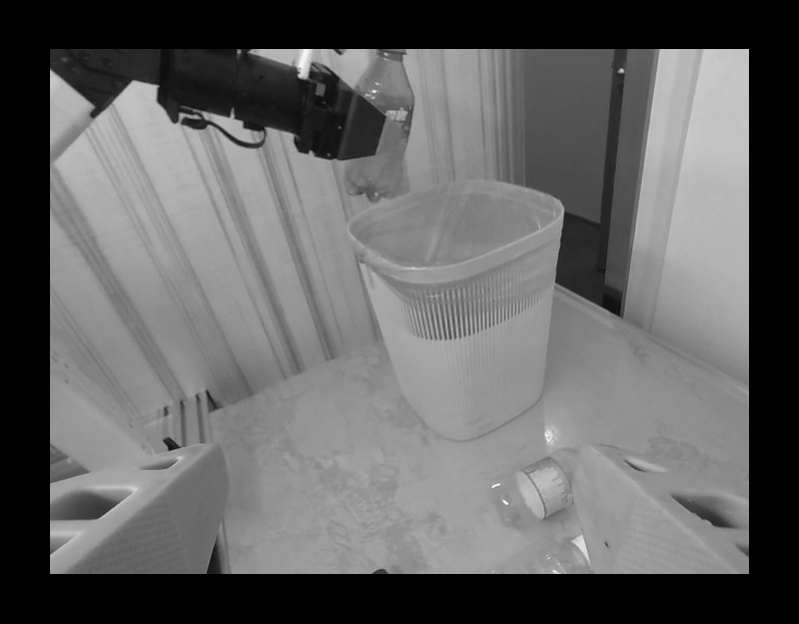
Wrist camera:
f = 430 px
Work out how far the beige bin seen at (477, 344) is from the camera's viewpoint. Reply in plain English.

Roughly 52.3 centimetres.

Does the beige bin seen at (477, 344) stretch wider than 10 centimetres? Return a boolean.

true

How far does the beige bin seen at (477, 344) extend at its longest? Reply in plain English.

37.0 centimetres, roughly.

